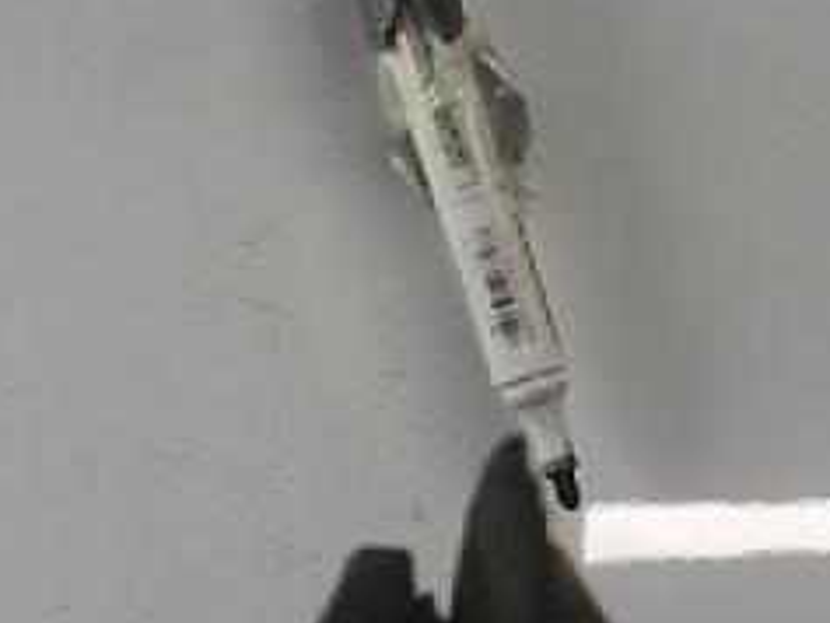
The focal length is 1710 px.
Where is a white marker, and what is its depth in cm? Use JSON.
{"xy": [457, 124], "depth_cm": 33.7}
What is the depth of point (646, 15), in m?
0.37
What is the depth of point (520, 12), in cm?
36.7
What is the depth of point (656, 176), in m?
0.36
